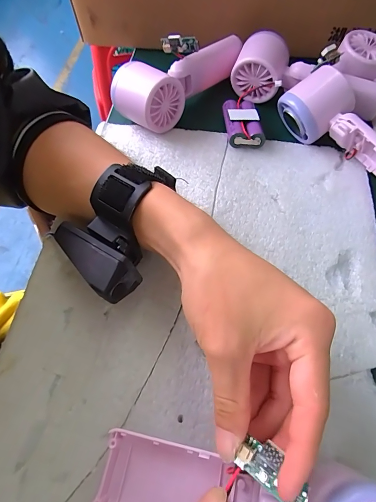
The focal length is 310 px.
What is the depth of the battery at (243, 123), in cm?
32.8
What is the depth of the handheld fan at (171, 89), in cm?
33.7
